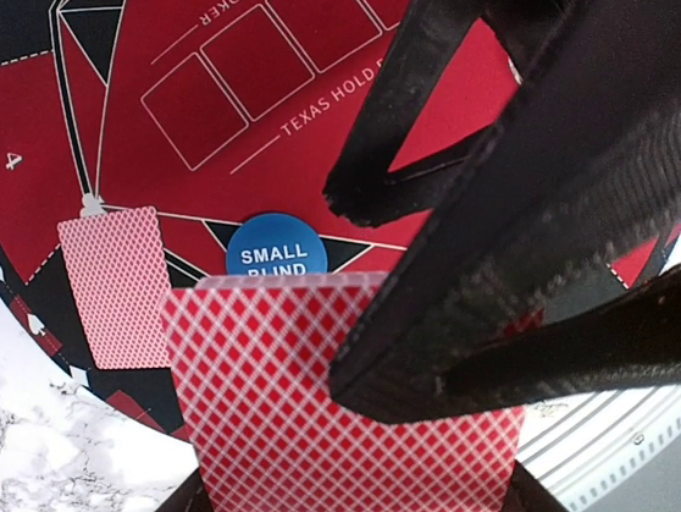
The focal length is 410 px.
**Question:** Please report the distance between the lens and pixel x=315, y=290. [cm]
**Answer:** 6.1 centimetres

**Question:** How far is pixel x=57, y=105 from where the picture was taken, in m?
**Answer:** 0.171 metres

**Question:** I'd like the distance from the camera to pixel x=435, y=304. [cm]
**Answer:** 4.1 centimetres

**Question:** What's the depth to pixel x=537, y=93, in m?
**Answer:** 0.030 metres

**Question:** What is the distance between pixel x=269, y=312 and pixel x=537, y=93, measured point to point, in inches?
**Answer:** 1.9 inches

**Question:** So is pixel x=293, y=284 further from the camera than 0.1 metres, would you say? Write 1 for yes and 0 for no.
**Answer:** 0

